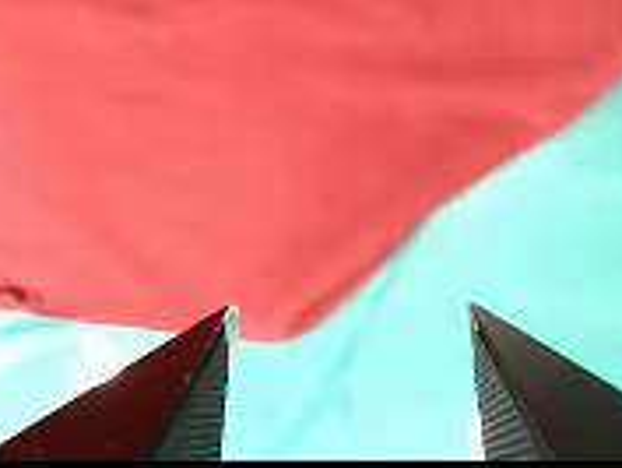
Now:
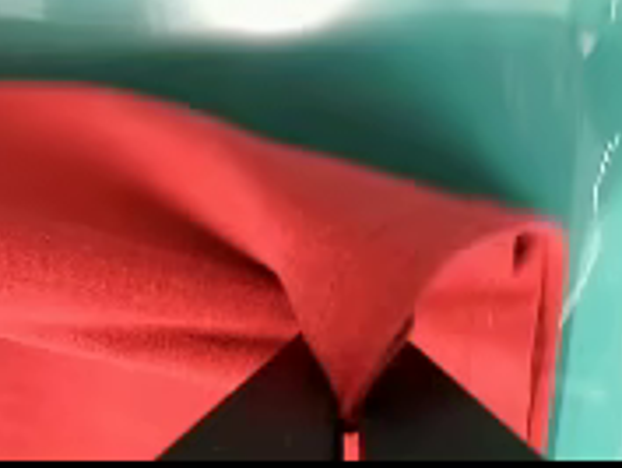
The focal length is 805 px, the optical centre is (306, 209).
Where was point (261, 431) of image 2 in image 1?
on the gripper
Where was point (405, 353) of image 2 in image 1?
on the gripper
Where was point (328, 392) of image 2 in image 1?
on the gripper
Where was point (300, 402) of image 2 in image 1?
on the gripper
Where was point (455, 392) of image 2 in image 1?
on the gripper
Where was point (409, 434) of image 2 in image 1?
on the gripper
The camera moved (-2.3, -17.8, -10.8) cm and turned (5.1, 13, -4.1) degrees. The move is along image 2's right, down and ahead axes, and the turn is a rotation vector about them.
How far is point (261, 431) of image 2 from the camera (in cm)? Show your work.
Same point in image 1: it moves with the camera, so can't triangulate
Depth ≈ 11.2 cm
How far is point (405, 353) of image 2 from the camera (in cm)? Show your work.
Same point in image 1: it moves with the camera, so can't triangulate
Depth ≈ 14.3 cm
